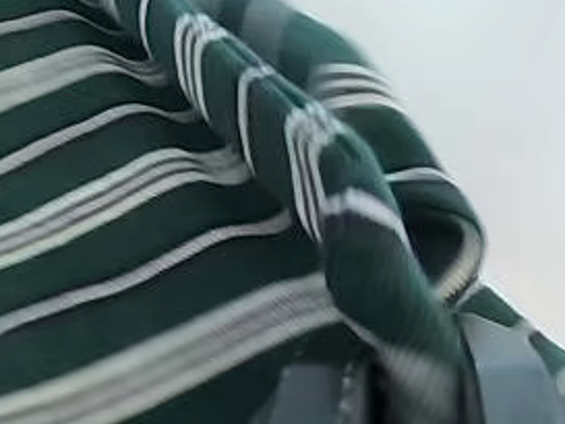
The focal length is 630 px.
<question>Can you tell me whether point (40, 396) or point (379, 253) is closer to the camera?</question>
<answer>point (379, 253)</answer>
<question>Need depth of point (191, 263) from the camera. [centimeters]</question>
<answer>15.4 cm</answer>
<question>Identify the one closer to the camera: point (472, 385) or point (77, 81).</question>
<answer>point (472, 385)</answer>
<question>How far is point (46, 317) located from point (191, 263)? [centimeters]</question>
<answer>3.3 cm</answer>
<question>For this image, is the camera closer to point (342, 288) or not, when compared with point (46, 317)?</question>
<answer>yes</answer>
<question>what is distance between point (472, 385) and point (77, 81)
[centimeters]</question>
<answer>17.0 cm</answer>
